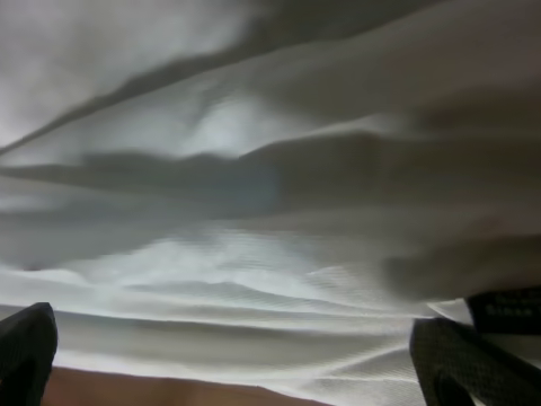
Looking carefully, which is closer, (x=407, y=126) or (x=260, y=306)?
(x=407, y=126)

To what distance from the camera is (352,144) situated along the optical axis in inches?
3.34

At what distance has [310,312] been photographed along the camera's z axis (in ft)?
0.371

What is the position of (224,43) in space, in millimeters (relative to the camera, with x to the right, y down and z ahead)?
(-10, -35, 79)

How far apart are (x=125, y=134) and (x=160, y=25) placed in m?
0.030

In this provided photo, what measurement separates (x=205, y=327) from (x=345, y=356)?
50 millimetres

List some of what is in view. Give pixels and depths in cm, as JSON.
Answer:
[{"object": "dark label", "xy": [532, 307], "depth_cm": 9.2}]

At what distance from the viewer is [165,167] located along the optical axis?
98 millimetres

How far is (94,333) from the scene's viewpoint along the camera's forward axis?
144mm

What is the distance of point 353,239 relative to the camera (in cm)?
9.4

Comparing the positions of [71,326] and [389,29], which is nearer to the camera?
[389,29]

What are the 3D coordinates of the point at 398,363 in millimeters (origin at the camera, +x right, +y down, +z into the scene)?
(39, 49, 115)

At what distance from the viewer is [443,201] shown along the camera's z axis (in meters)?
0.086

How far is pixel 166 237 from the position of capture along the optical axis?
106mm

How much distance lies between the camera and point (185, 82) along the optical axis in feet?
0.277

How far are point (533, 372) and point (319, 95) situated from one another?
0.064 m

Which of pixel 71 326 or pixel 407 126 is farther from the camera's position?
pixel 71 326

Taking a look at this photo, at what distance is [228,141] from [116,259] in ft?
0.193
